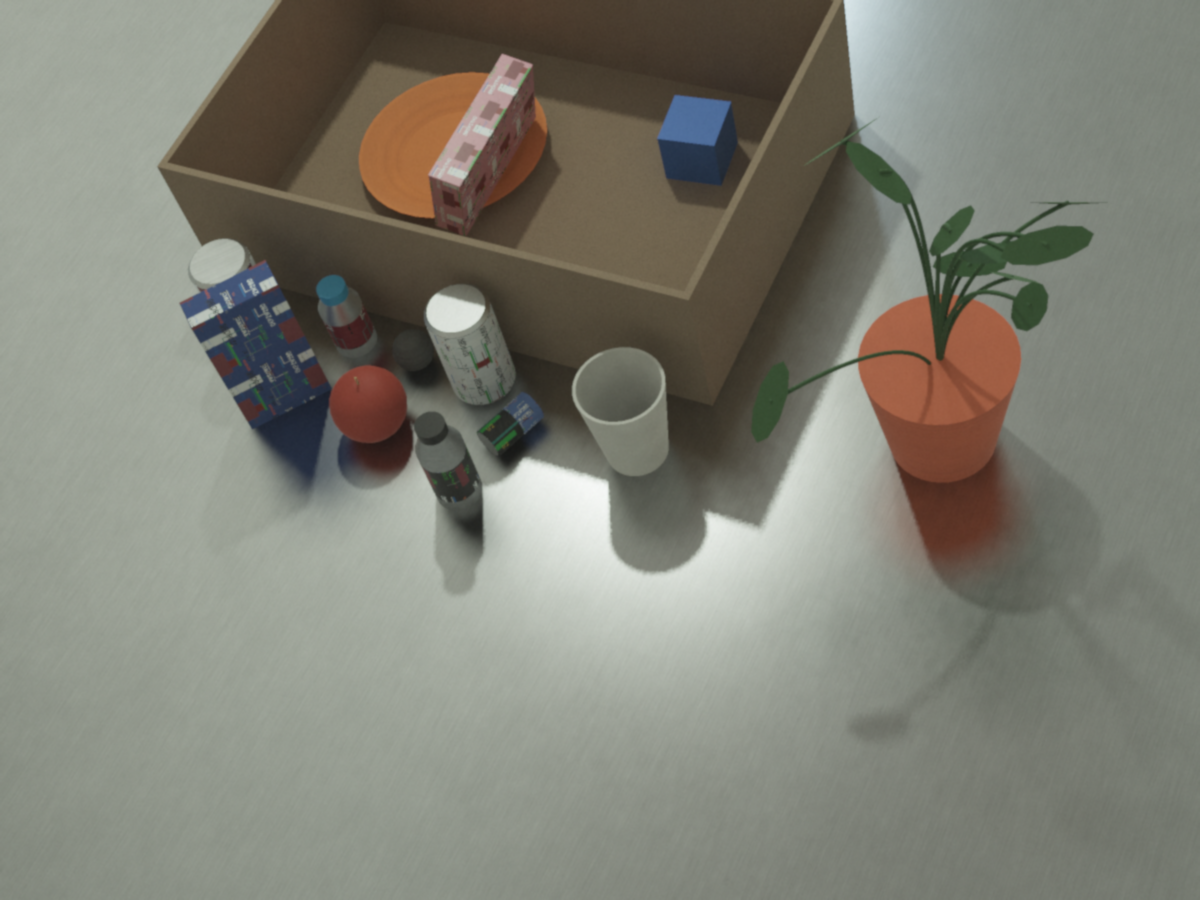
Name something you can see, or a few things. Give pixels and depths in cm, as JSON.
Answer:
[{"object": "cube", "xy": [698, 140], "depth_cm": 191.4}, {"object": "cup", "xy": [624, 397], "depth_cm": 177.7}]

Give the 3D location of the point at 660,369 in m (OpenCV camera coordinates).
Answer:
(0.056, -0.075, 1.707)

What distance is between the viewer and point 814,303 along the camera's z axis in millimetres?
1854

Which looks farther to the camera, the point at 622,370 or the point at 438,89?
the point at 438,89

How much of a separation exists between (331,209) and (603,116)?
1.250 feet

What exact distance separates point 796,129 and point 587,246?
0.866 feet

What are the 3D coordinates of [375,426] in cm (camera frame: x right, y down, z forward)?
(-22.1, -2.3, 181.0)

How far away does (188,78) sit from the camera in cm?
220.7

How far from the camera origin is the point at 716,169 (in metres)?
1.937

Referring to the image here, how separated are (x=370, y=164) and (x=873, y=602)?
78.2 cm

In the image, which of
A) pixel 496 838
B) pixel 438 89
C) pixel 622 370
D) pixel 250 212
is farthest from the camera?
pixel 438 89

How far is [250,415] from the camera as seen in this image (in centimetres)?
187.7

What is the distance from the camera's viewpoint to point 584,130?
6.687 feet

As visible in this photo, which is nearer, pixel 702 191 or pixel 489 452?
pixel 489 452

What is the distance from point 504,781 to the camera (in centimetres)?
162.6

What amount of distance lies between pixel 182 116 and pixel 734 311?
77.6 centimetres

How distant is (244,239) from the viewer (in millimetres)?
1938

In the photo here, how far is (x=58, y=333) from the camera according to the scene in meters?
2.017
